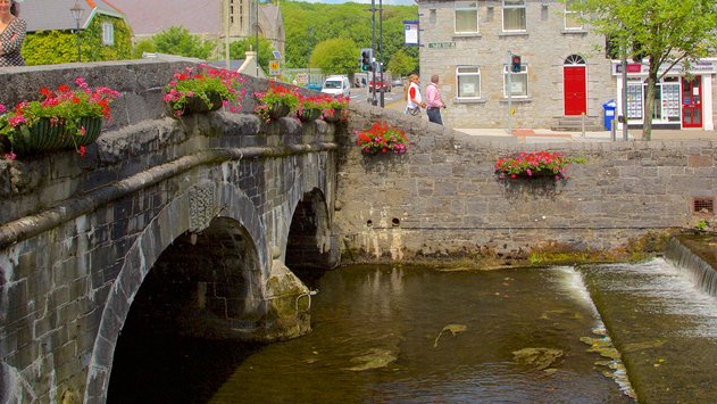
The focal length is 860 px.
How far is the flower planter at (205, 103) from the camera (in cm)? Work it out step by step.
Endpoints: (185, 104), (226, 101)
Actual span ~ 38.1 cm
Apparent span = sqrt((226 - 185)**2 + (104 - 101)**2) = 41 px
Distance = focal length * actual span / apparent span = 860 * 38.1 / 41 = 799.2 cm
